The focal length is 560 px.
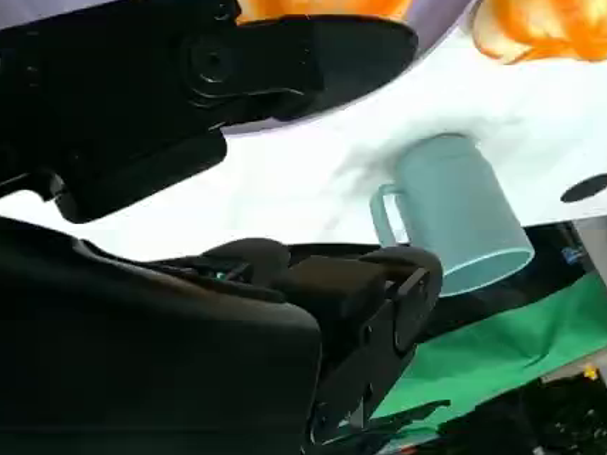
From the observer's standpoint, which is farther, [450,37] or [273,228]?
[273,228]

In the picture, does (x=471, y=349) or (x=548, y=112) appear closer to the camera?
(x=548, y=112)

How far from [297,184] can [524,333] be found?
28.64 inches

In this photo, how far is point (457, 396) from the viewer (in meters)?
1.050

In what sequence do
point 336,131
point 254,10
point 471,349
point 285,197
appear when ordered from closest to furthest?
point 254,10
point 336,131
point 285,197
point 471,349

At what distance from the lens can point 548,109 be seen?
1.273 ft

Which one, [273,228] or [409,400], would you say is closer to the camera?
[273,228]

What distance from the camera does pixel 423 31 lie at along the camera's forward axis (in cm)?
24.6

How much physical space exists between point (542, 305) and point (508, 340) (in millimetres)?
103

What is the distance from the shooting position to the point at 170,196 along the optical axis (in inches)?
14.42

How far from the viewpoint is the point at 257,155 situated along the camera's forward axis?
34.9 centimetres

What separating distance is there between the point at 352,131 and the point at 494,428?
2.124 meters

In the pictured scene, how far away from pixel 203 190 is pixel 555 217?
16.68 inches

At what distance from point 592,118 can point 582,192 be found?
16.7cm

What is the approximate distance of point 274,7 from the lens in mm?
177

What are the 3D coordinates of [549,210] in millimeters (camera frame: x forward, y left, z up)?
(586, -266, 18)

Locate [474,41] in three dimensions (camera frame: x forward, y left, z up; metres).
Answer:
(0.273, -0.087, 0.095)

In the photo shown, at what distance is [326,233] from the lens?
486 mm

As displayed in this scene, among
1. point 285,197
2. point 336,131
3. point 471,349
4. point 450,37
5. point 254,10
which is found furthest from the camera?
point 471,349

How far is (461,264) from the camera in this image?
0.336 metres

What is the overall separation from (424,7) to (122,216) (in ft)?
0.771

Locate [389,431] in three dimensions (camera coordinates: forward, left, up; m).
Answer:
(1.151, -0.176, -0.416)

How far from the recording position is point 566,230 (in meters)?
1.098
